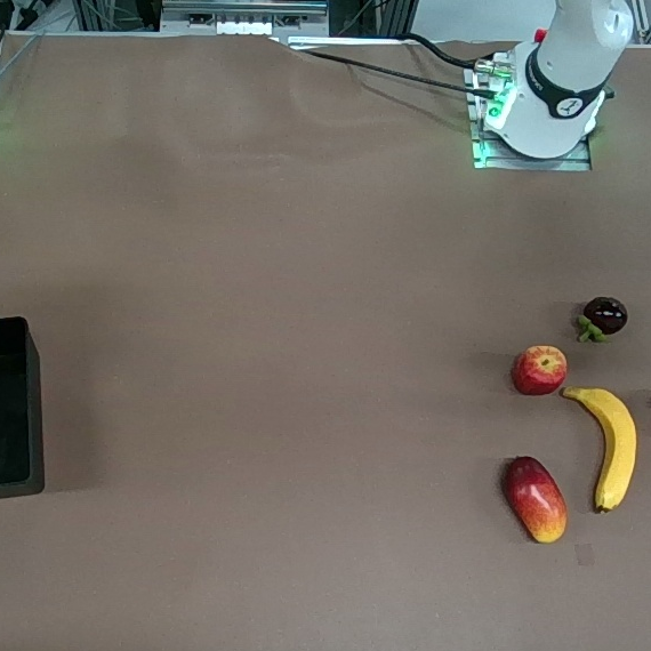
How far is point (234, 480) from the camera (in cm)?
107.7
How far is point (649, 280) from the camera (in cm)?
118.2
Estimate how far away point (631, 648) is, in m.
1.01
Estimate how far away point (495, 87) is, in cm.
125.7
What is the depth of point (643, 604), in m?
1.02
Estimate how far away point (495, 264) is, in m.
1.19
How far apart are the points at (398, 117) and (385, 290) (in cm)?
32.9
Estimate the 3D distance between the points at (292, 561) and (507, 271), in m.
0.58
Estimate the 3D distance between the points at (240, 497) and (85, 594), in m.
0.26
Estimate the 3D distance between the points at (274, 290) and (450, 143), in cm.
41.1
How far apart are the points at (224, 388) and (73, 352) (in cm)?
23.9
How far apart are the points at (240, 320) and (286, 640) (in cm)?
48.1
